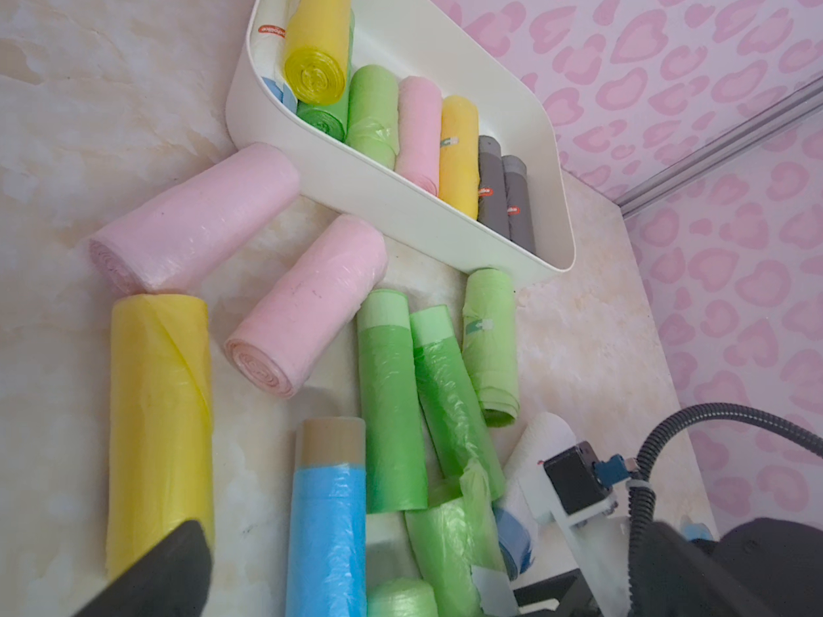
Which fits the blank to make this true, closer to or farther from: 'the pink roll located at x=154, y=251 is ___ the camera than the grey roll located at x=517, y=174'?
closer to
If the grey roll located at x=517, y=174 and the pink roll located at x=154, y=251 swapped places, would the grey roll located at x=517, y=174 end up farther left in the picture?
yes
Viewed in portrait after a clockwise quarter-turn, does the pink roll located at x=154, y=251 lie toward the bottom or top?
top
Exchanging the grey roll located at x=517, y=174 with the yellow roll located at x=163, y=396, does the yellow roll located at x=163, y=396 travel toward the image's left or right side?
right
